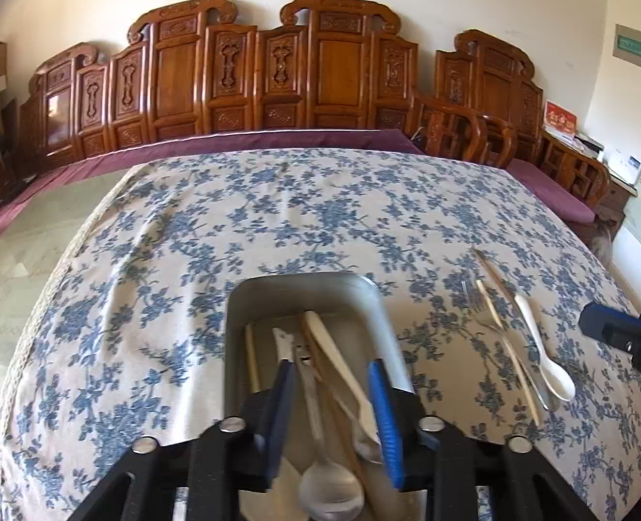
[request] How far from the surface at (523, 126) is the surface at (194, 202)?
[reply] Around 1649 mm.
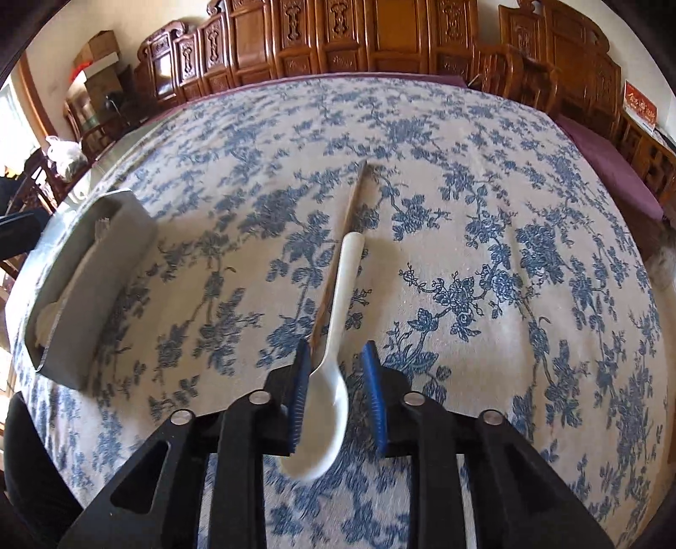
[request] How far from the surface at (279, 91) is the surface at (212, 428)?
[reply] Around 590 mm.
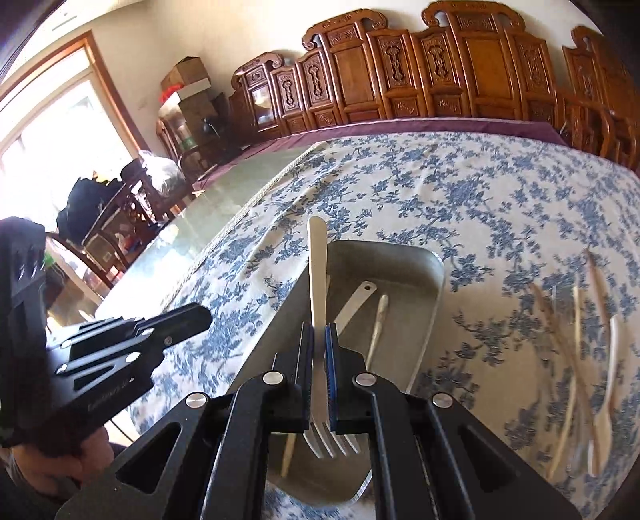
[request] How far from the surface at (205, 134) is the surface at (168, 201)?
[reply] Around 575 mm.
